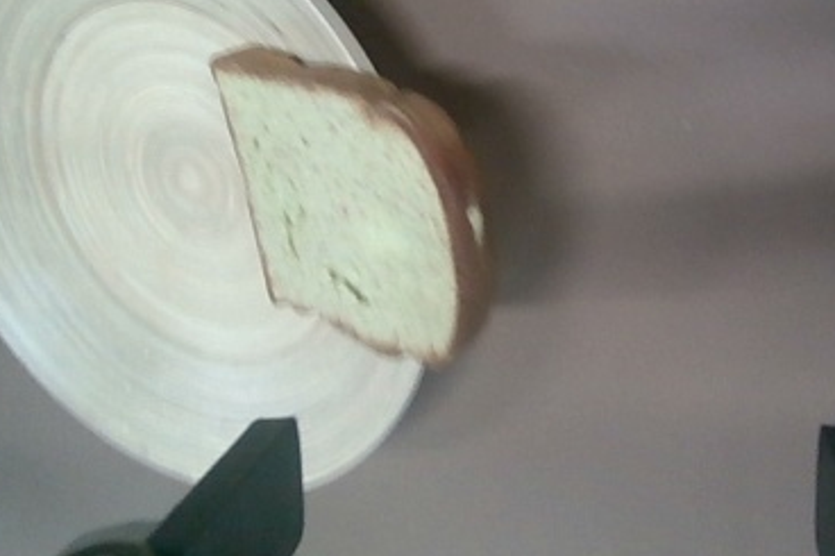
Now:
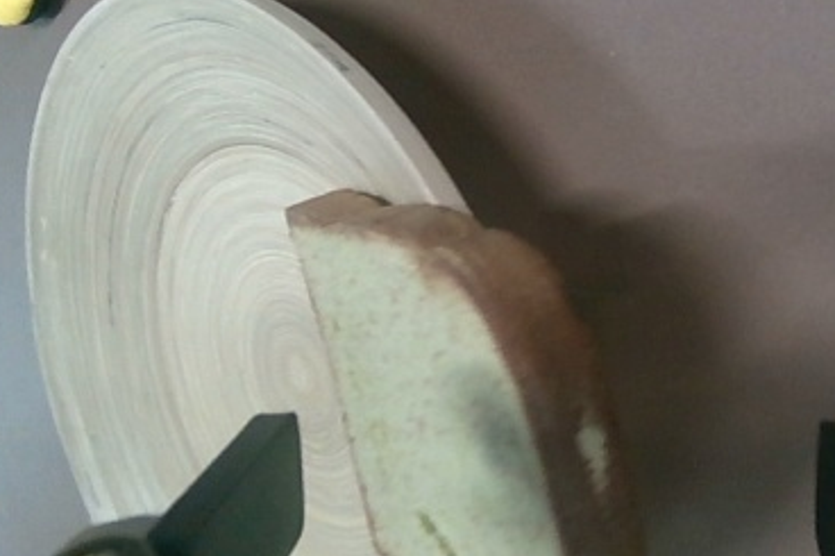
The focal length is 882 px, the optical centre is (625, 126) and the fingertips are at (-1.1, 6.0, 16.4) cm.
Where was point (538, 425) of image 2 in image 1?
[447, 209]
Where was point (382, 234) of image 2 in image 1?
[329, 88]
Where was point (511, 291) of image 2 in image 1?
[431, 132]
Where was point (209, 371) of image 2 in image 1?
[94, 175]
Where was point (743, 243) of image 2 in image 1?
[572, 101]
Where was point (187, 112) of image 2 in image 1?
out of view
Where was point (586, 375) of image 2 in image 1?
[473, 182]
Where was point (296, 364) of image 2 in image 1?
[188, 171]
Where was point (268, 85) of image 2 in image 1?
out of view
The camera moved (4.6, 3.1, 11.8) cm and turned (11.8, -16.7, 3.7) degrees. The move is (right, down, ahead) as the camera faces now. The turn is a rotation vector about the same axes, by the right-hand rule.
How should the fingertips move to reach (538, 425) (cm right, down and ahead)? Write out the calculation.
Match in image 1: (447, 209)
Lens distortion: small
With the camera's turn undone = (447, 209) rotated by (-11.8, 16.7, -3.7) degrees = (717, 400)
Disparity in x = 717 − 538 = 179 px
Pixels from centre = 717 − 625 = 92 px
Depth = (focal length × move right − pixels from centre × move ahead) / disparity = (882 × 4.6 − 92 × 11.8) / 179 = (4057.2 − 1085.6) / 179 = 2971.6 / 179 = 16.6 cm
Right of the camera = (x − centre x) × depth / focal length = (538 − 625) × 16.6 / 882 = -1.6 cm
Down from the camera = (y − centre y) × depth / focal length = (425 − 126) × 16.6 / 882 = 5.6 cm
Offset = (right, down, depth) − fingertips = (-1.6, 5.6, 16.6) − (-1.1, 6.0, 16.4) = (-0.5, -0.4, 0.2) cm
If I closed now, would that point be between the fingertips? yes
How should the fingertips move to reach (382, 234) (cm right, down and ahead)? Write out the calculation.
Match in image 1: (329, 88)
Lens distortion: small
With the camera's turn undone = (329, 88) rotated by (-11.8, 16.7, -3.7) degrees = (599, 280)
Disparity in x = 599 − 382 = 217 px
Pixels from centre = 599 − 625 = -26 px
Depth = (focal length × move right − pixels from centre × move ahead) / disparity = (882 × 4.6 − (-26) × 11.8) / 217 = (4057.2 − (-306.8)) / 217 = 4364 / 217 = 20.1 cm
Right of the camera = (x − centre x) × depth / focal length = (382 − 625) × 20.1 / 882 = -5.5 cm
Down from the camera = (y − centre y) × depth / focal length = (234 − 126) × 20.1 / 882 = 2.5 cm
Offset = (right, down, depth) − fingertips = (-5.5, 2.5, 20.1) − (-1.1, 6.0, 16.4) = (-4.4, -3.5, 3.7) cm
If I closed now, would that point be between the fingertips? no
